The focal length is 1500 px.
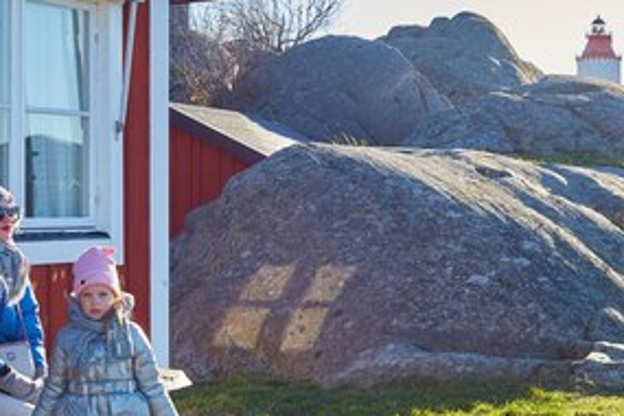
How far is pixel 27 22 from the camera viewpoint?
336 inches

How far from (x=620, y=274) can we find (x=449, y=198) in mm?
1970

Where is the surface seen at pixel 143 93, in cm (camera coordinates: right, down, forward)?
(-106, -72, 937)

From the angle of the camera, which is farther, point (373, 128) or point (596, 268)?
point (373, 128)

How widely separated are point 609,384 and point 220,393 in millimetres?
3242

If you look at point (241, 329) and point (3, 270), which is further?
point (241, 329)

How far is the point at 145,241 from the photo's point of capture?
941cm

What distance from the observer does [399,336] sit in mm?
13564

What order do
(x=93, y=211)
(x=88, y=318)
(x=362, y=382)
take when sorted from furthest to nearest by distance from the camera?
(x=362, y=382), (x=93, y=211), (x=88, y=318)

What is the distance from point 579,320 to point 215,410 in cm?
387

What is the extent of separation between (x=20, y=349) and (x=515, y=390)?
6005mm

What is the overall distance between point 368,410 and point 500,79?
1902 centimetres

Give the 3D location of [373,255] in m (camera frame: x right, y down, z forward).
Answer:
(0.58, 0.45, 14.40)

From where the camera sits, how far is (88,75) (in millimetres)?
9050

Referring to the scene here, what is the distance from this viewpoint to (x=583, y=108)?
72.9 ft

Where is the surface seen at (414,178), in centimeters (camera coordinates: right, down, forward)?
(105, -31, 1556)

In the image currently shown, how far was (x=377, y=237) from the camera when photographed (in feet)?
47.9

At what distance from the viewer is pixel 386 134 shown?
24866 millimetres

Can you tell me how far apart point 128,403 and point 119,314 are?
15.4 inches

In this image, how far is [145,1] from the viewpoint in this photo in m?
9.40

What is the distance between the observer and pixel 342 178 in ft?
50.8

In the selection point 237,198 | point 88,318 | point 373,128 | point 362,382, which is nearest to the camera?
point 88,318

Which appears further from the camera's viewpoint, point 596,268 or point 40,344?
point 596,268
